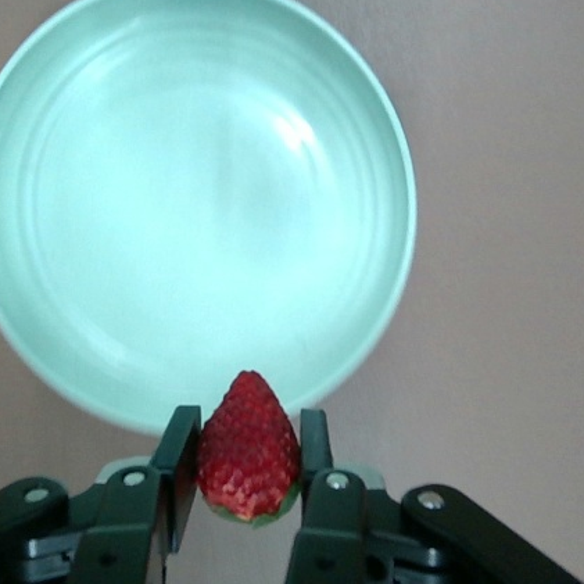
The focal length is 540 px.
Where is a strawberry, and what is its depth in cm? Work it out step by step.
Pixel: (248, 451)
Opposite edges: (200, 442), (300, 453)
Apparent size = √((300 - 200)² + (453 - 442)²) = 101 px
Real size ≈ 2.6 cm
Distance = focal length · real size / apparent size = 540 · 2.6 / 101 = 13.9 cm
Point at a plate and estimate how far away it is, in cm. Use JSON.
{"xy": [190, 178], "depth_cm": 25.0}
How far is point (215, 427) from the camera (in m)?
0.141
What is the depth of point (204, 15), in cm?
23.0
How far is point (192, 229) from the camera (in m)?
0.253
